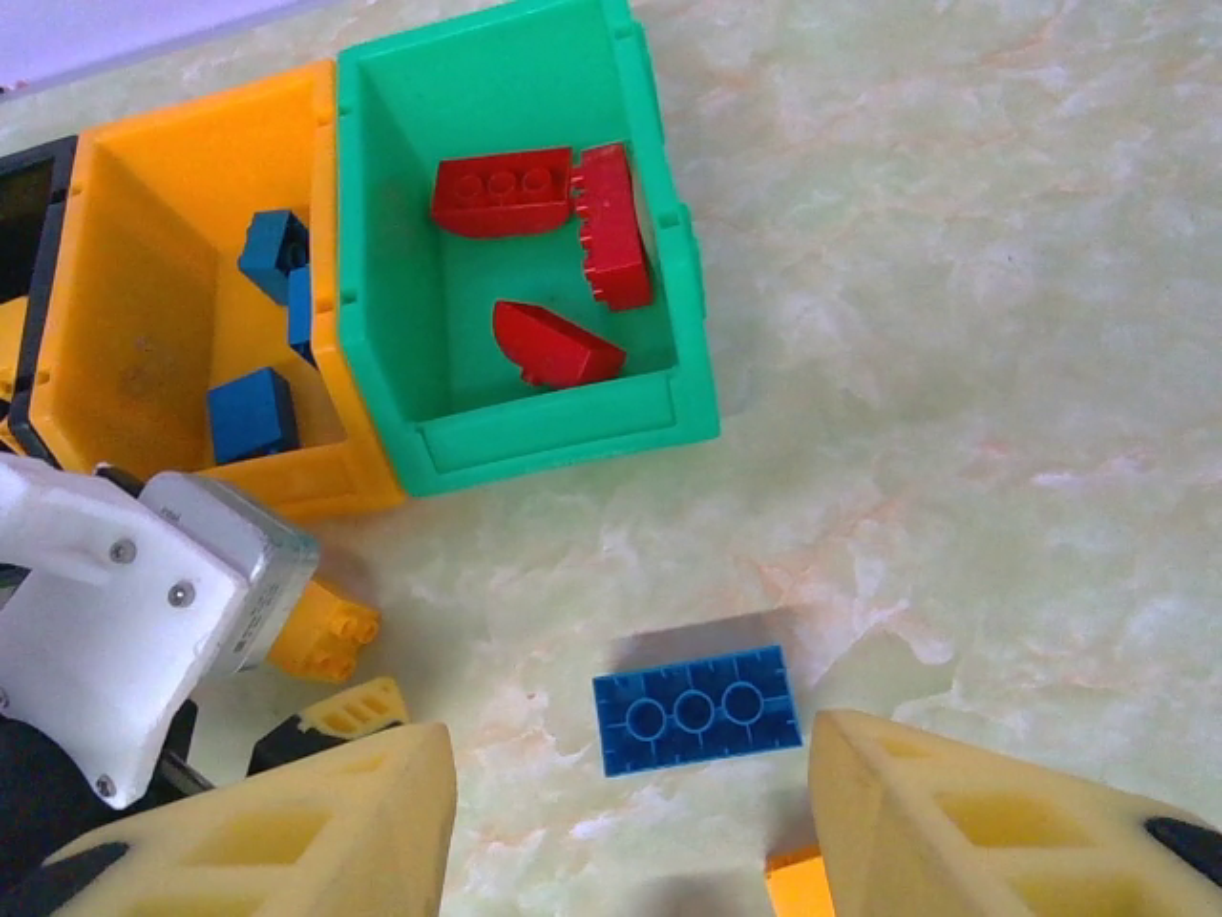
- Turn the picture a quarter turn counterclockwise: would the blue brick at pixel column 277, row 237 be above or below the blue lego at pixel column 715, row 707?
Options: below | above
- below
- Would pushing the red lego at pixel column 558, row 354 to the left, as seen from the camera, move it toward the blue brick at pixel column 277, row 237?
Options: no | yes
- yes
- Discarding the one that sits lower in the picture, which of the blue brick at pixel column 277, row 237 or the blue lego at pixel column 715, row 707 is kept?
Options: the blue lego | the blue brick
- the blue brick
